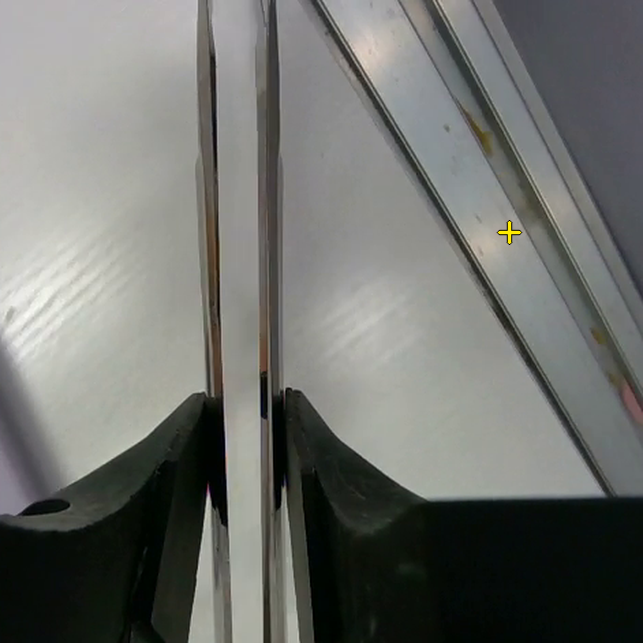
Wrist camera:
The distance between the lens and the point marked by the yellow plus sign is 18.2 cm.
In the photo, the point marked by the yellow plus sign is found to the right of the gripper.
